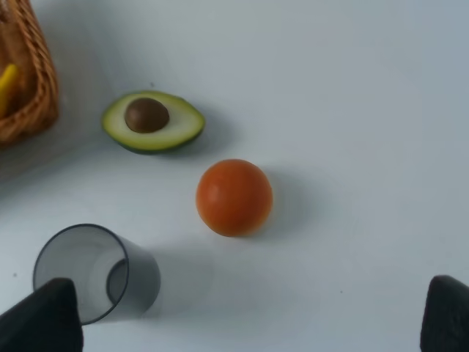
For it to be horizontally centred in the picture, the grey translucent cup would have to travel to the right.
For the halved avocado to get to the round orange-red fruit at 234,197, it must be dragged across the image to the right.
Considering only the image's vertical axis, the way the round orange-red fruit at 234,197 lies from the grey translucent cup is up.
Along the image's vertical axis, the round orange-red fruit at 234,197 is displaced from the halved avocado in this direction: down.
